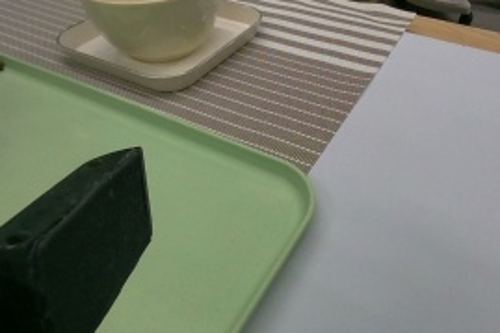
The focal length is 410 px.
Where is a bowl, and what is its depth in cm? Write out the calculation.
Location: (173, 2)
Edge pixels: (84, 7), (216, 7)
Apparent size = 216 - 84 = 132 px
Physical size ≈ 10.0 cm
Distance from the camera = focal length × physical size / apparent size = 410 × 10.0 / 132 = 31.1 cm
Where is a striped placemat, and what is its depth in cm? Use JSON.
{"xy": [276, 99], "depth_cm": 32.1}
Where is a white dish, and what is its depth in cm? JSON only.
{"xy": [166, 77], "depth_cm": 31.5}
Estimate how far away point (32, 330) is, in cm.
6.0
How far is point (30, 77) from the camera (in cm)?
33.3
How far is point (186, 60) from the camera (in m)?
0.36
